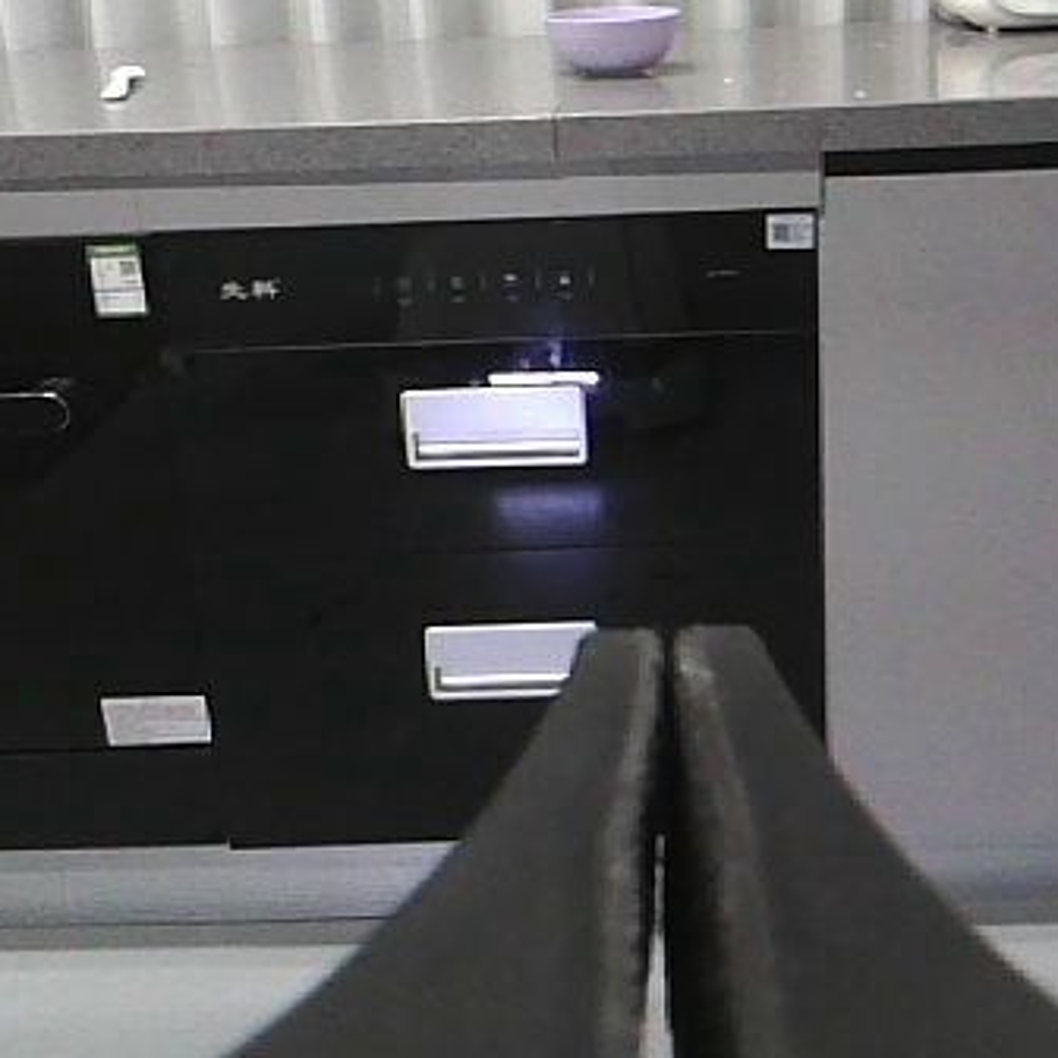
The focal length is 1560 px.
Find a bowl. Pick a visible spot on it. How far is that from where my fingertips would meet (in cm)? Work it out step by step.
Where the fingertips would meet: at (673, 742), depth ≈ 12.0 cm
Bowl: at (599, 39), depth ≈ 146.8 cm
Forward = object depth - fingertip depth = 146.8 - 12.0 = 134.8 cm
Right of the fingertips ≈ -6.8 cm
Down from the fingertips ≈ -32.4 cm
Total distance = √(forward² + right² + down²) = √(134.8² + (-6.8)² + (-32.4)²) = 138.8 cm
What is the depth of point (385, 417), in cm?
139.8
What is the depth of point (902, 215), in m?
1.318
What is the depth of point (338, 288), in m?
1.359
